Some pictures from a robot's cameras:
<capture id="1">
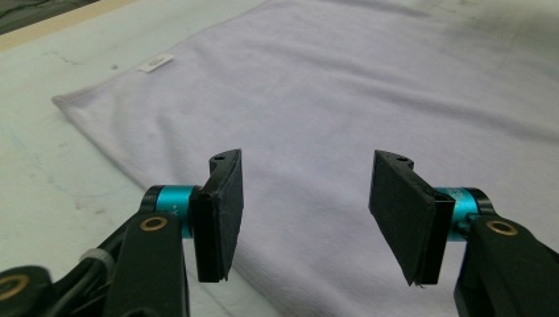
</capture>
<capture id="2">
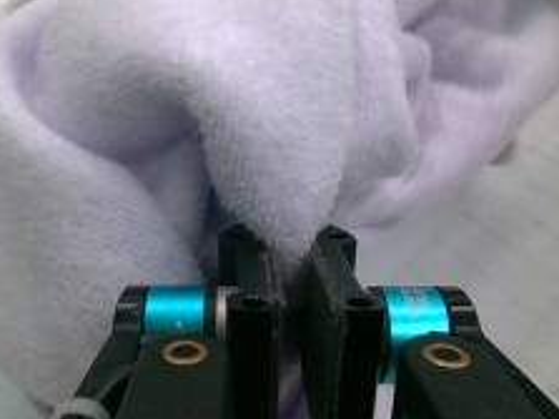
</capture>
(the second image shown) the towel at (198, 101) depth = 9.7 cm.
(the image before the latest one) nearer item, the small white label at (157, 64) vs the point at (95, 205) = The point at (95, 205).
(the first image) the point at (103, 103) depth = 22.0 cm.
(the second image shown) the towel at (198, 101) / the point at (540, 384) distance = 15.9 cm.
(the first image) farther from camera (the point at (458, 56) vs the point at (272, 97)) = The point at (458, 56).
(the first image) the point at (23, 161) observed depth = 18.4 cm.
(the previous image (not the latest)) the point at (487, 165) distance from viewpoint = 19.8 cm.
